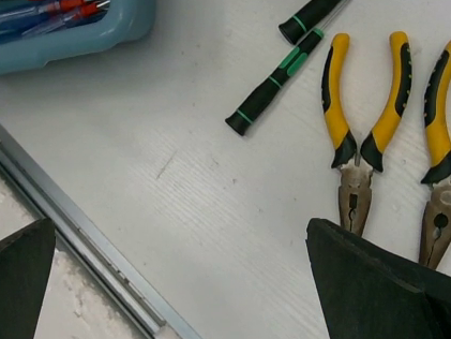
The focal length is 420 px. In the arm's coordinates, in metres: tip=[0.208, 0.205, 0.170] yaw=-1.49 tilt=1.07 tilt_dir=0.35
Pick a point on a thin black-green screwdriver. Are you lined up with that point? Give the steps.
Thin black-green screwdriver: pixel (322, 4)
Spot straight below the gripper: (290, 231)
Error right in the picture ≈ 0.035 m
Error up in the picture ≈ 0.166 m
Picture right, in the arm's axes = (cos(yaw), sin(yaw)) = (cos(-1.49), sin(-1.49)) = (0.081, -0.997)
Picture up, in the arm's axes = (-sin(yaw), cos(yaw)) = (0.997, 0.081)
Move = error right · picture right + error up · picture up = 0.035 · (0.081, -0.997) + 0.166 · (0.997, 0.081) = (0.168, -0.021) m
New position = tip + move = (0.208, 0.205) + (0.168, -0.021) = (0.376, 0.184) m
Length of the move = √(0.168² + (-0.021)²) = 0.169 m
Lined up (within 0.02 m)? 0.169 ≥ 0.02, so no
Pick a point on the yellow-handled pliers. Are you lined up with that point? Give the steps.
Yellow-handled pliers: pixel (356, 167)
Spot straight below the gripper: (290, 231)
Error right in the picture ≈ 0.050 m
Error up in the picture ≈ 0.042 m
Picture right, in the arm's axes = (cos(yaw), sin(yaw)) = (cos(-1.49), sin(-1.49)) = (0.081, -0.997)
Picture up, in the arm's axes = (-sin(yaw), cos(yaw)) = (0.997, 0.081)
Move = error right · picture right + error up · picture up = 0.050 · (0.081, -0.997) + 0.042 · (0.997, 0.081) = (0.046, -0.046) m
New position = tip + move = (0.208, 0.205) + (0.046, -0.046) = (0.254, 0.159) m
Length of the move = √(0.046² + (-0.046)²) = 0.065 m
Lined up (within 0.02 m)? 0.065 ≥ 0.02, so no
